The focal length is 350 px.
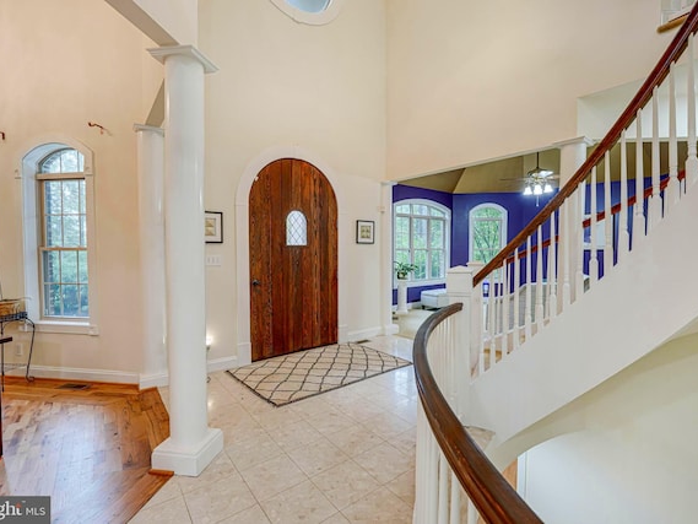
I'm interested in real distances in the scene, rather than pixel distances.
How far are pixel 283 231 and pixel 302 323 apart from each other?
3.79 feet

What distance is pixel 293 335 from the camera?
14.2 feet

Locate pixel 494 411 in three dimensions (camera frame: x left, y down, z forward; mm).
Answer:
(-1062, 1085, 2532)

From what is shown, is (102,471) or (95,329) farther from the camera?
(95,329)

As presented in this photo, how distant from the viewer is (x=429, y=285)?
793 cm

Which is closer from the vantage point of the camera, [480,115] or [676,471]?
[676,471]

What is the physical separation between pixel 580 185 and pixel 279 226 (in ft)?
9.95

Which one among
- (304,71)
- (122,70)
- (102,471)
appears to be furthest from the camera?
(304,71)

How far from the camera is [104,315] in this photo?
140 inches

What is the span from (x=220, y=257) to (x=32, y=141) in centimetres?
213

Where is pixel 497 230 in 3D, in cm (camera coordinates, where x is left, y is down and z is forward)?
(-338, -72, 792)

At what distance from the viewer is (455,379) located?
8.02 feet

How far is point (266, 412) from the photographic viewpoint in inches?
109

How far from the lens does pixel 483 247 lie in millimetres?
8026

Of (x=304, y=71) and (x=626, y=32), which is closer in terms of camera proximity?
(x=626, y=32)

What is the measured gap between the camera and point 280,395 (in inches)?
121

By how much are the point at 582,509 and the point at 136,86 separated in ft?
18.2

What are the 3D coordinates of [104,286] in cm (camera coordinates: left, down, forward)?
(240, 24, 354)

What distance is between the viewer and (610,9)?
9.39 ft

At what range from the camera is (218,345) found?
149 inches

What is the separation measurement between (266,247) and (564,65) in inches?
136

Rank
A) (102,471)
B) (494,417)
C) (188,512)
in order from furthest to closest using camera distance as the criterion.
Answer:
(494,417), (102,471), (188,512)

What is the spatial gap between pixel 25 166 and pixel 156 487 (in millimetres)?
3587
